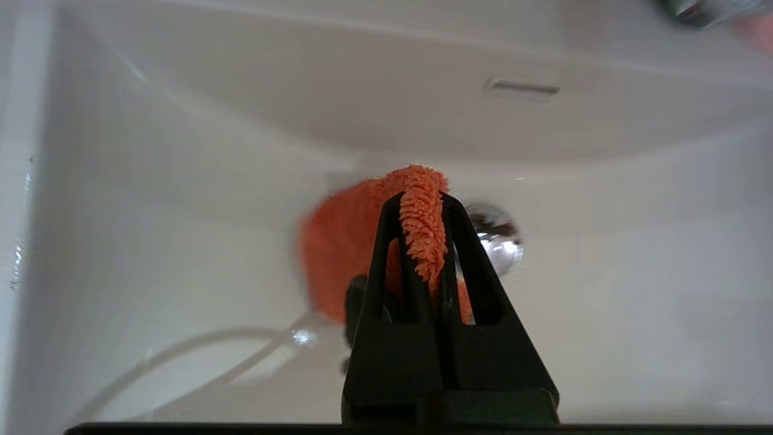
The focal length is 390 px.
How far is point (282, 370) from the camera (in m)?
0.28
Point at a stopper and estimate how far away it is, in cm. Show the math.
Position in the image: (499, 238)
Edges: (483, 202), (515, 266)
Size in the image = √((515 - 483)² + (266 - 202)²) = 72 px
Physical size ≈ 6.5 cm
Distance = focal length · physical size / size in the image = 390 · 6.5 / 72 = 35.2 cm
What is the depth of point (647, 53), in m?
0.31
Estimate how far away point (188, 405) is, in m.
0.24
